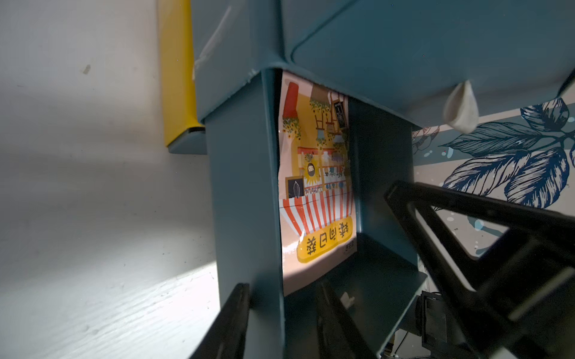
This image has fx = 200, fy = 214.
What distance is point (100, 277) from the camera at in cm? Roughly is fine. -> 14 centimetres
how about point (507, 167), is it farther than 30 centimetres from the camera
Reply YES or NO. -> YES
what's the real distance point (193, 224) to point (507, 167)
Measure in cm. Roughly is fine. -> 73 centimetres
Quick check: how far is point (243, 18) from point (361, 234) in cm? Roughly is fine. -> 21 centimetres
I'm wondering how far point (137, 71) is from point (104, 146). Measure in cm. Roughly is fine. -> 6 centimetres
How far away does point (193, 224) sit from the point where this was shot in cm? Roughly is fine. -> 19 centimetres
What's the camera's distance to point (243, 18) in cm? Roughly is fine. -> 7 centimetres
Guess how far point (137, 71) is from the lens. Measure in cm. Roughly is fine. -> 17 centimetres
